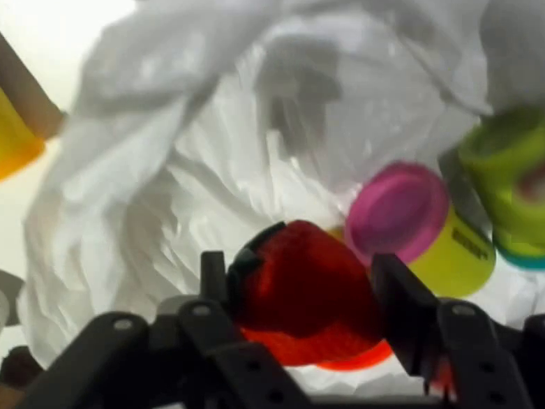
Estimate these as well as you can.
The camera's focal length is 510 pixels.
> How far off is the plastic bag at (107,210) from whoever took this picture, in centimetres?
20.6
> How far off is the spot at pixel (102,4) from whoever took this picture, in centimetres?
20.9
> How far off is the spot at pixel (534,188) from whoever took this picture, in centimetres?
22.3
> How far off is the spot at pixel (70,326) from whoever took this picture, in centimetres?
22.3
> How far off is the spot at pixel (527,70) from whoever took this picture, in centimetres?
22.8
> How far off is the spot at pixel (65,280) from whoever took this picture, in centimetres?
21.5
